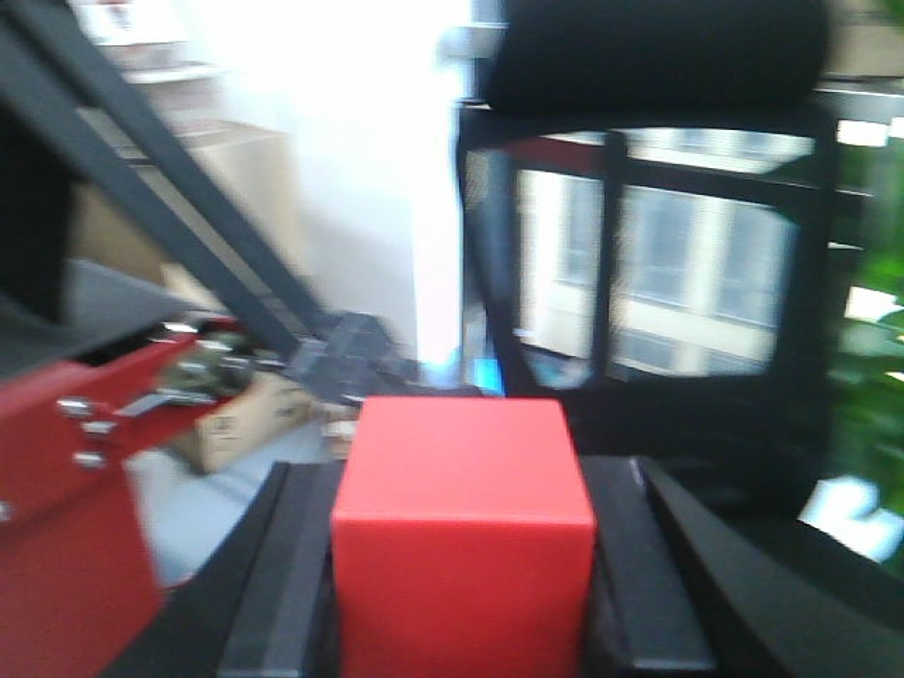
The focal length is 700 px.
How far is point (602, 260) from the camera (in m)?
0.846
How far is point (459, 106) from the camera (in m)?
0.800
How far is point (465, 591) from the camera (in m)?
0.084
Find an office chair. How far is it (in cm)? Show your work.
Position in the image: (650, 58)
Edge pixels: (465, 256), (828, 256)
Span in pixels = 828 - 465 = 363 px
Physical span ~ 41.9 cm
Distance from the camera = focal length * physical span / span in pixels = 700 * 41.9 / 363 = 80.8 cm
